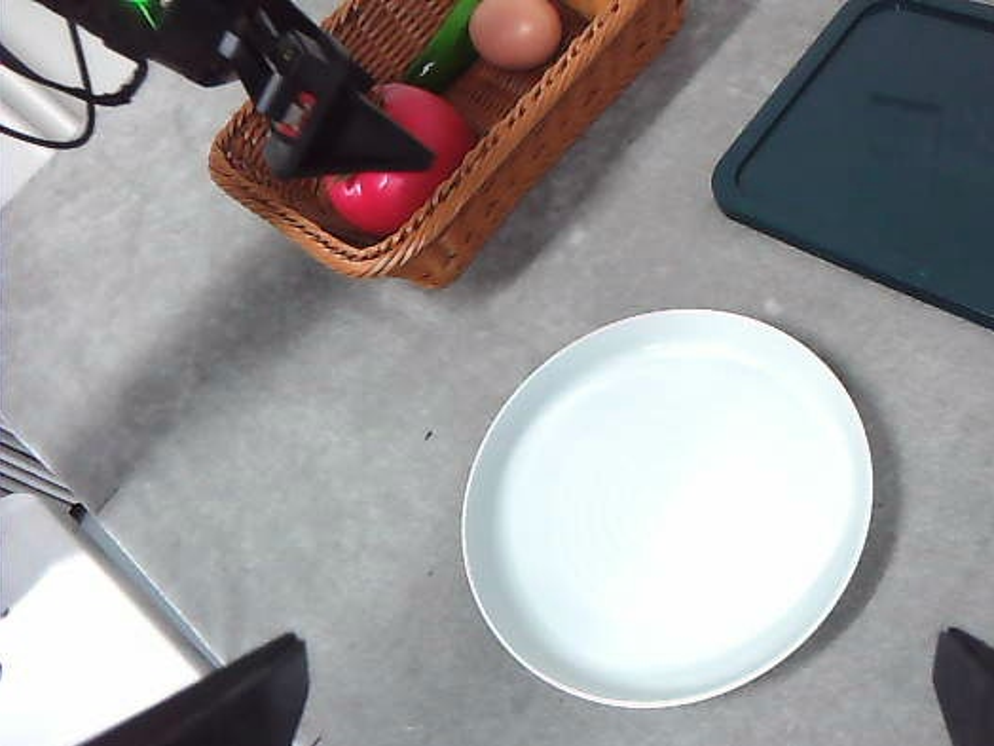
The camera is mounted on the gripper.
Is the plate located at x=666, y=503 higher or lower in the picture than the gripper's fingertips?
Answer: higher
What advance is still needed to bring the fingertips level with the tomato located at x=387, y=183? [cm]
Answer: 36.9cm
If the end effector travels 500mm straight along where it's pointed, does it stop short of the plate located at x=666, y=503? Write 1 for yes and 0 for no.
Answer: 0
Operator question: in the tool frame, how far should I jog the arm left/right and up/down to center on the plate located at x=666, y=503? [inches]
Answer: 0.8in to the right / 3.5in down
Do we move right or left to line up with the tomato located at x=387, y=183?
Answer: left
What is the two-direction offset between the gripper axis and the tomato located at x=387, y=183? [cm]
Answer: 12.2cm to the left / 4.1cm up
